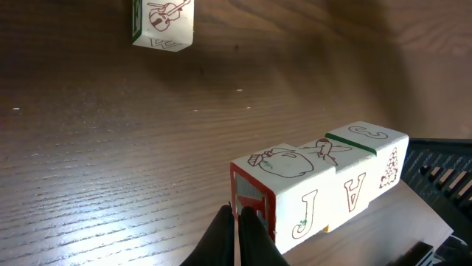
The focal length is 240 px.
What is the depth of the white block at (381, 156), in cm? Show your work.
Physical size: about 3.7 cm
Edge pixels: (357, 122), (398, 181)
Apparent size = sqrt((398 - 357)^2 + (181 - 122)^2) = 72 px
Distance = focal length * physical size / apparent size = 240 * 3.7 / 72 = 12.3 cm
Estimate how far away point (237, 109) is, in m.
0.205
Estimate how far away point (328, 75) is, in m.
0.269
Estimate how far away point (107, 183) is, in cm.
15.5
